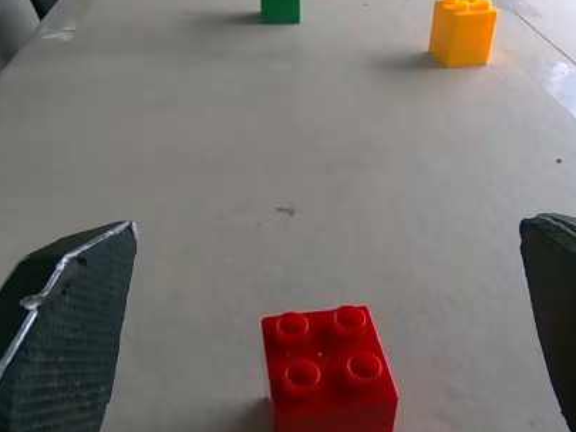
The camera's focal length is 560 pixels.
what is distance of the spot at (x=66, y=127) to the camera
Round it. ~31 cm
what is distance of the red cube at (x=330, y=392) to the camera
Round it. ~14 cm
what is distance of the spot at (x=171, y=419) to the camera
Round it. ~17 cm
what is distance of the spot at (x=14, y=130) to the camera
Round it. ~31 cm
what is distance of the spot at (x=160, y=225) to the camera
Round it. ~24 cm
what is distance of the spot at (x=198, y=98) to the camera
Round it. ~34 cm
Is the camera more than 50 cm away from the spot at (x=235, y=270)? No
Estimate how far from the lens the spot at (x=260, y=286) is. Round it. ~22 cm
